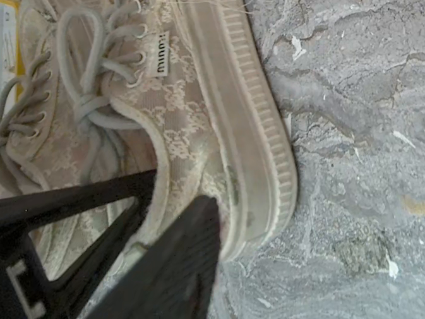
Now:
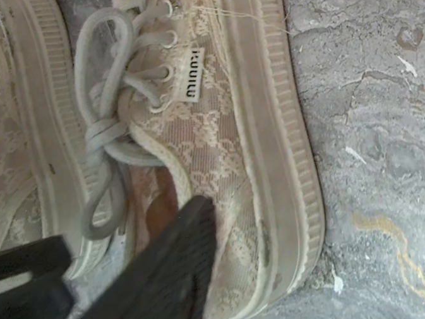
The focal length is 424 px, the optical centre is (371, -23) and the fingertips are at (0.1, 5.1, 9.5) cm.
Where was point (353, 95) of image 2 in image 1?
[398, 78]
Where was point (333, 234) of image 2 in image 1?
[385, 218]
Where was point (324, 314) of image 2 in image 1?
[381, 298]
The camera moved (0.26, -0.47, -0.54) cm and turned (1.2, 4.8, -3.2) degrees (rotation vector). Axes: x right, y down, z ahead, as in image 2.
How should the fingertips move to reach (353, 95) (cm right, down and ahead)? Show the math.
In image 1: (398, 78)
Lens distortion: small
Corrected for the turn = (398, 78) rotated by (-1.2, -4.8, 3.2) degrees = (357, 88)
Disparity in y = 88 - 95 = -7 px, too small to triangulate
Depth: about 23.1 cm
Right of the camera: about -1.0 cm
Down from the camera: about 6.0 cm
Offset = (right, down, depth) - fingertips = (-1.0, 6.0, 23.1) - (0.1, 5.1, 9.5) = (-1.1, 0.9, 13.6) cm
Between the fingers? no
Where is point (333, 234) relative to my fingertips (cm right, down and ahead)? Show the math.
In image 1: (385, 218)
Lens distortion: small
Corrected for the turn = (385, 218) rotated by (-1.2, -4.8, 3.2) degrees = (335, 230)
Disparity in y = 230 - 234 = -4 px, too small to triangulate
Depth: about 23.3 cm
Right of the camera: about -2.1 cm
Down from the camera: about 13.1 cm
Offset = (right, down, depth) - fingertips = (-2.1, 13.1, 23.3) - (0.1, 5.1, 9.5) = (-2.2, 8.0, 13.8) cm
Between the fingers? no
